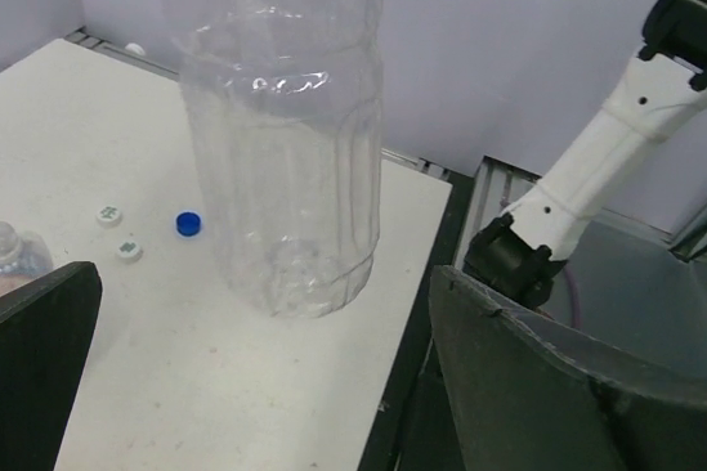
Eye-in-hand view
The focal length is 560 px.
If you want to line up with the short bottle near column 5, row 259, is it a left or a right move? Pretty sure it's left.
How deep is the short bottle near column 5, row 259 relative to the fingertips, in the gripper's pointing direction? Approx. 14.5 centimeters.
